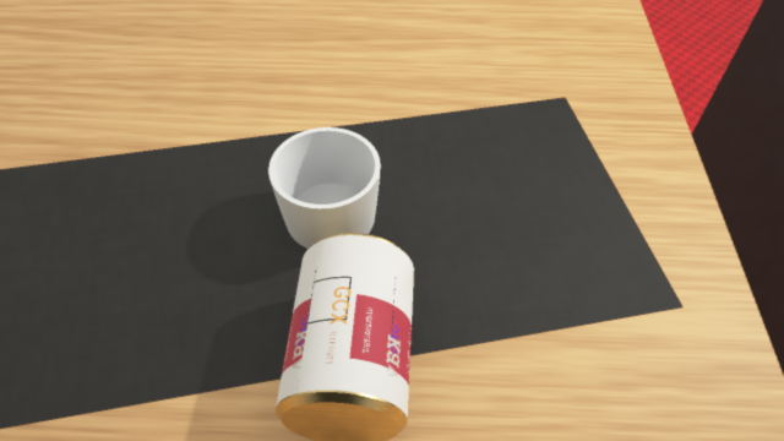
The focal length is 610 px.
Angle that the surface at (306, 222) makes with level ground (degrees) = 85
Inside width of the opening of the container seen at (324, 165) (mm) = 72
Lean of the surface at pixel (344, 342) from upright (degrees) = 89
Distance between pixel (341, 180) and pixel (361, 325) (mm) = 181
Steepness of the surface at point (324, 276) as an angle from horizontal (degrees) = 27
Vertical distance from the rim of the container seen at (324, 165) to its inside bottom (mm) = 54
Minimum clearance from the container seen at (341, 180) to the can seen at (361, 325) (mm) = 28
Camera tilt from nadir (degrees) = 38
